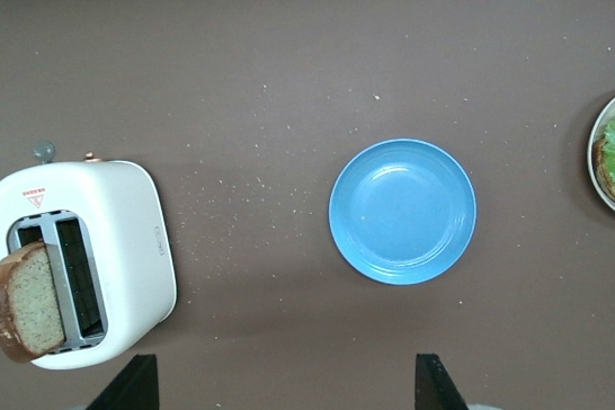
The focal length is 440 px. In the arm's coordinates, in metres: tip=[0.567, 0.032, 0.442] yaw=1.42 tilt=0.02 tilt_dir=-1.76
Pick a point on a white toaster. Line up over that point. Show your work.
White toaster: at (127, 243)
Going straight down, the gripper lands at: (316, 215)
Gap right in the picture ≈ -0.208 m
Gap up in the picture ≈ -0.011 m
Picture right, in the arm's axes = (cos(yaw), sin(yaw)) = (cos(1.42), sin(1.42)) = (0.150, 0.989)
Picture up, in the arm's axes = (-sin(yaw), cos(yaw)) = (-0.989, 0.150)
Move = gap right × picture right + gap up × picture up = -0.208 × (0.150, 0.989) + (-0.011) × (-0.989, 0.150) = (-0.020, -0.207) m
Target = tip + move = (0.567, 0.032) + (-0.020, -0.207) = (0.547, -0.175) m
Length of the move = √((-0.020)² + (-0.207)²) = 0.208 m
Lined up to begin with (within 0.02 m)? 0.208 ≥ 0.02, so no
